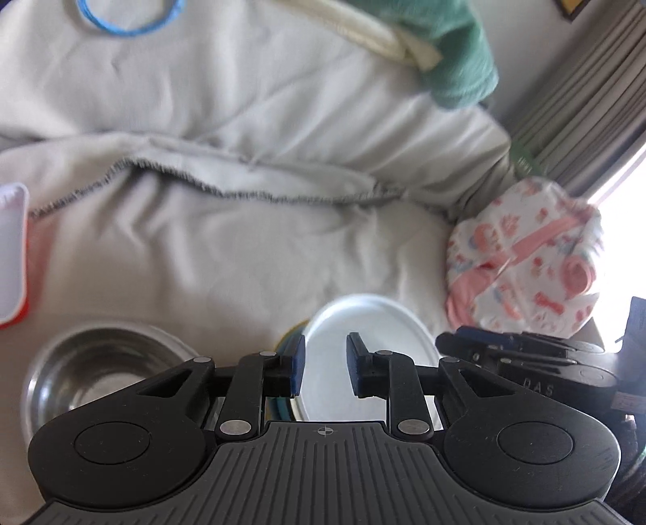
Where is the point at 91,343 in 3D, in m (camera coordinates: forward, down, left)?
(0.189, 0.064, 0.193)

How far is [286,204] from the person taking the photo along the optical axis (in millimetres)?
446

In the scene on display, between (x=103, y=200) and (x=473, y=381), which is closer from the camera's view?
(x=473, y=381)

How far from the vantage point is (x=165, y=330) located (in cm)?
26.2

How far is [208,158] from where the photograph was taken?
0.401 metres

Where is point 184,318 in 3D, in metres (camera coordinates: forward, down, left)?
(0.280, 0.053, 0.142)

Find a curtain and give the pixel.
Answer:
[586,101]

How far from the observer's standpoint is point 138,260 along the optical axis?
28.5 centimetres

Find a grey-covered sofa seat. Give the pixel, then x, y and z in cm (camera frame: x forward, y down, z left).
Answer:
(202,250), at (33.4, -1.8, 14.4)

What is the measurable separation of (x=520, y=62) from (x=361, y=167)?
766 mm

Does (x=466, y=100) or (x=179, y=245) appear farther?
(x=466, y=100)

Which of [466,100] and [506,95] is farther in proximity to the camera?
[506,95]

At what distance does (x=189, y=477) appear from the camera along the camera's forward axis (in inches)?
1.71

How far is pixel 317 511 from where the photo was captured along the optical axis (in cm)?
3.9

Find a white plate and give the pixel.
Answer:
(386, 326)

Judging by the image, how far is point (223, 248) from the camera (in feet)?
1.150

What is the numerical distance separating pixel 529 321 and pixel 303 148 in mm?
540

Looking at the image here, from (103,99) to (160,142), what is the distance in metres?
0.114

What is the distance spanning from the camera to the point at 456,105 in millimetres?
432

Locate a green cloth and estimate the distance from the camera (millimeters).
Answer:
(456, 53), 338 millimeters

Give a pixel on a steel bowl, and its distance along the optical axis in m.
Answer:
(101,372), 0.201 m

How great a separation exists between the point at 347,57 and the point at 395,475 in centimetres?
48.1
